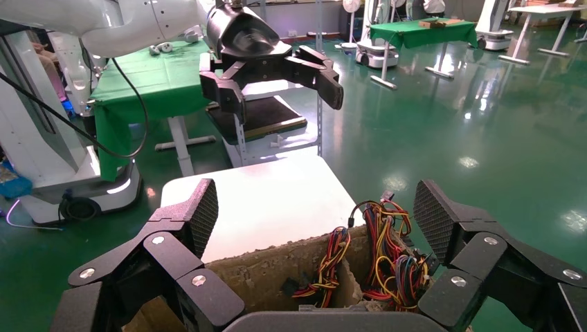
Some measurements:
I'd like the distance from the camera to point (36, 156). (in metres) 1.595 metres.
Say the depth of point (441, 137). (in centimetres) 244.7 centimetres.
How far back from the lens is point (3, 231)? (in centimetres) 180.4 centimetres.
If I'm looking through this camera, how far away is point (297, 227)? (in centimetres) 87.3 centimetres.
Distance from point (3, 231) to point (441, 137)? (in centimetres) 308.7 centimetres.
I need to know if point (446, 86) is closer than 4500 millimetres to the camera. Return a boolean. True
